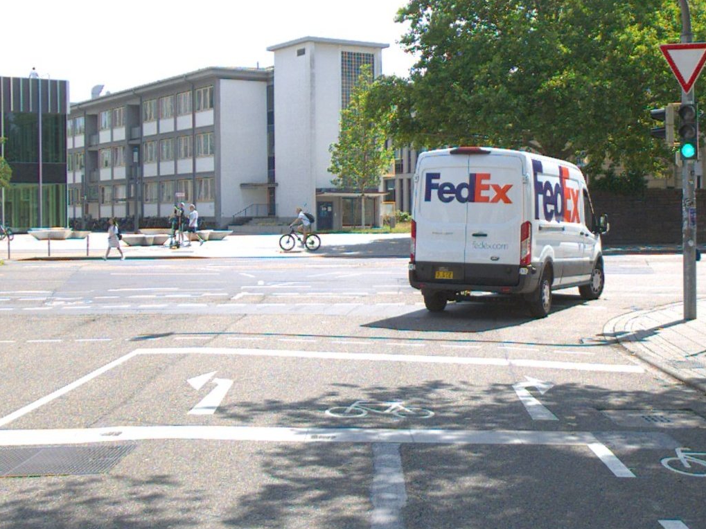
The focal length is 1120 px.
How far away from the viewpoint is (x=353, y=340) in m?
14.4

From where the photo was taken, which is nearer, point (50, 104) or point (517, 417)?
point (517, 417)

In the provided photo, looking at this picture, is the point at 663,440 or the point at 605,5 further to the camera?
the point at 605,5

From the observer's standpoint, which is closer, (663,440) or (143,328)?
(663,440)

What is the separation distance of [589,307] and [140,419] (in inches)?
474

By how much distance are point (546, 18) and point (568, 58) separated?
319cm

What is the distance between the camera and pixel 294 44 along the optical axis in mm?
78698

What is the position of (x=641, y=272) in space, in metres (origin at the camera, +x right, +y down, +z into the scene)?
(7.14, 0.19, 27.51)

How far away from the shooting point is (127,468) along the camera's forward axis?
22.8 feet

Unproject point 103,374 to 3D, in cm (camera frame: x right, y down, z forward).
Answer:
(-249, 105, 1132)

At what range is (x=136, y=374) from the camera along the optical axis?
11231 mm

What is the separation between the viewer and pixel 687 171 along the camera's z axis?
6247 centimetres

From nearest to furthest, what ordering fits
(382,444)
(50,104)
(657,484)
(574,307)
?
(657,484) < (382,444) < (574,307) < (50,104)

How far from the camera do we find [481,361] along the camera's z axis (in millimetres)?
12360

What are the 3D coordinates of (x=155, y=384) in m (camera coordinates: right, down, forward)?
(-1.81, 1.05, 10.37)

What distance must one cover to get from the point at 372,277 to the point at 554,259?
923cm

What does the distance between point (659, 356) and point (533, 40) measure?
3443cm

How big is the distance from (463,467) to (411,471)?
1.10ft

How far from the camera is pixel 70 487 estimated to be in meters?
6.48

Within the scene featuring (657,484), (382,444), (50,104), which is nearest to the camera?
(657,484)

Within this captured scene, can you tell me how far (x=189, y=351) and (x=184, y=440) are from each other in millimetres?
5220

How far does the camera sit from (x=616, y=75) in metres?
43.6

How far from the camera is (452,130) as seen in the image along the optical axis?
5199 cm
